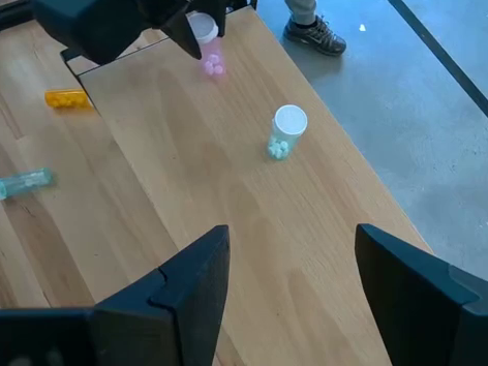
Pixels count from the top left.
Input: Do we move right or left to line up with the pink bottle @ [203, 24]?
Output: Left!
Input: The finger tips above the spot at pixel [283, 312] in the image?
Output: Yes.
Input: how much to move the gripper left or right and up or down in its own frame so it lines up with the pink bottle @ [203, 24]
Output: Left 70 mm, up 82 mm.
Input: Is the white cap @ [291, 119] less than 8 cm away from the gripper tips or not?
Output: No
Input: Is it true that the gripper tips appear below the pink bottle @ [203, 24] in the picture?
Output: Yes.
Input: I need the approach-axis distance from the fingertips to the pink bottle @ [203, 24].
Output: Roughly 243 mm.
